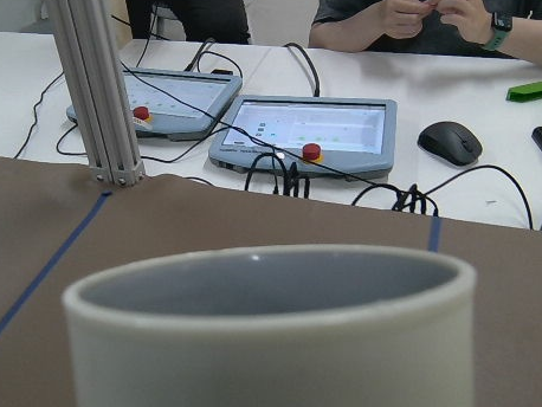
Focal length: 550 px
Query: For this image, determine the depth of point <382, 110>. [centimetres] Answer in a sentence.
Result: Point <382, 110> has a depth from the camera of 98.7 centimetres.
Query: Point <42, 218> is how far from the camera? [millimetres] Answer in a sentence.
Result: Relative to the camera, point <42, 218> sits at a depth of 663 millimetres.
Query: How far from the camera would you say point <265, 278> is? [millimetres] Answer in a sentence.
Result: Point <265, 278> sits 176 millimetres from the camera.
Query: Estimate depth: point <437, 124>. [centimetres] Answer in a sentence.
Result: Along the camera's viewing axis, point <437, 124> is 93.3 centimetres out.
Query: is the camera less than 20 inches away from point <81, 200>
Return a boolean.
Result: False
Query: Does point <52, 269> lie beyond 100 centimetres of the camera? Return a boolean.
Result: False
